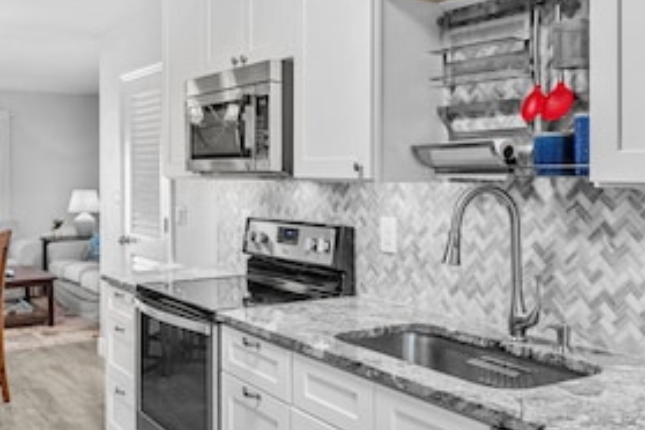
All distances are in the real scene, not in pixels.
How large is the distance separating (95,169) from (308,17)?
6.83 m

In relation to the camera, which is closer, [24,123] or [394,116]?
[394,116]

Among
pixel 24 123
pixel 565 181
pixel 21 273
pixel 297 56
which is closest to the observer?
pixel 565 181

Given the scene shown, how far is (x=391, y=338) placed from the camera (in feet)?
7.61

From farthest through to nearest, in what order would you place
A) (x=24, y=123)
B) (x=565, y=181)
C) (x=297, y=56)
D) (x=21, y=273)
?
(x=24, y=123) > (x=21, y=273) > (x=297, y=56) > (x=565, y=181)

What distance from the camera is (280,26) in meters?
2.75

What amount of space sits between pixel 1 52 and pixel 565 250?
5.31 metres

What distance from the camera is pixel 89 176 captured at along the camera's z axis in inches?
350

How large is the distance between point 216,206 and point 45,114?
5.55m

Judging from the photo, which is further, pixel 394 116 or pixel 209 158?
pixel 209 158

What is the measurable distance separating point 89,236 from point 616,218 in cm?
673

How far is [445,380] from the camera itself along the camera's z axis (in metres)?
1.75

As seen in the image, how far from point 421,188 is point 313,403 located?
0.88 metres

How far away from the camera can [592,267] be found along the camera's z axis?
6.89 ft

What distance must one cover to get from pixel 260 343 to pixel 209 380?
1.20 ft

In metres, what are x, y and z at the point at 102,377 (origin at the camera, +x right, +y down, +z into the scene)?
(-1.47, 1.09, 4.92)

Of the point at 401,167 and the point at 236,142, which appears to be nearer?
the point at 401,167

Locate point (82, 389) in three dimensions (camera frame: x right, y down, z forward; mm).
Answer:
(-1526, 1103, 4647)

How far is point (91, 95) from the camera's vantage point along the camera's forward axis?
877cm

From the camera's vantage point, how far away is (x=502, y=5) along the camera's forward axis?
2.36 metres

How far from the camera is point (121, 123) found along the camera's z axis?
16.8ft

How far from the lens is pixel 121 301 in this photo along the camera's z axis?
3318mm

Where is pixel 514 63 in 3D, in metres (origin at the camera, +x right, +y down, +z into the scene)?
(0.56, -0.45, 2.31)
